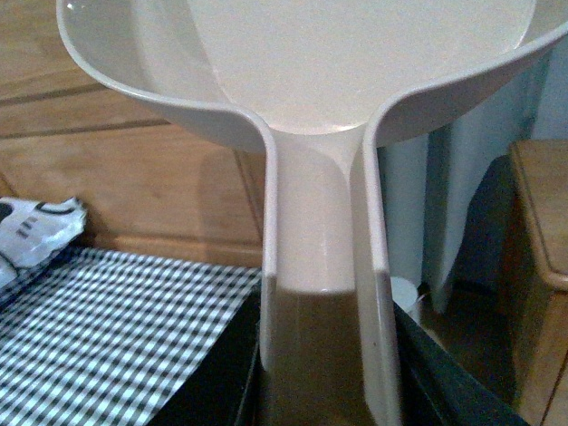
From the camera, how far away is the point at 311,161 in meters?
0.118

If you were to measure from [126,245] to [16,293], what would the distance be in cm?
21.2

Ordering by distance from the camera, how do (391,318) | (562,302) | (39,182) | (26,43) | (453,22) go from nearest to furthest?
(391,318) < (453,22) < (562,302) < (26,43) < (39,182)

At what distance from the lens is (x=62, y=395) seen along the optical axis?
483 millimetres

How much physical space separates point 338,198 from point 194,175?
0.558 m

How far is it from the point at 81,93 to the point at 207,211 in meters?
0.292

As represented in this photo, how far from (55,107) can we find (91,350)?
425mm

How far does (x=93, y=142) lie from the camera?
662 mm

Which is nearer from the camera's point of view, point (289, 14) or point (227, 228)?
point (289, 14)

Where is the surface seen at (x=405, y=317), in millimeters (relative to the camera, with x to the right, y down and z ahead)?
(32, 27, 94)

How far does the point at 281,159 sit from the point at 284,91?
0.283 ft

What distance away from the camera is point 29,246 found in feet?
2.186

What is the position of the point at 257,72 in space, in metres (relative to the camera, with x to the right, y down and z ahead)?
(-0.014, -0.073, 0.187)

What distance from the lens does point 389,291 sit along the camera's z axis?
0.080 metres

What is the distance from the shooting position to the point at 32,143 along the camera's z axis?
0.709 m

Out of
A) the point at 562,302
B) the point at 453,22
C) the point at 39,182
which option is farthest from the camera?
the point at 39,182

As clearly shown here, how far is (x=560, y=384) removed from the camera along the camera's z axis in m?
0.514

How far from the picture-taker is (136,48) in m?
0.191

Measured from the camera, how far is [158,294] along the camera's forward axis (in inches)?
24.57

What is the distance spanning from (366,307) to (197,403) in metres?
0.043

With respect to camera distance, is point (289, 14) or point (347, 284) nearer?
point (347, 284)

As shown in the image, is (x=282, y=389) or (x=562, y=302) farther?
(x=562, y=302)

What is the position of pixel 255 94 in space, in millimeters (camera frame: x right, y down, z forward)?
(-14, -60, 184)
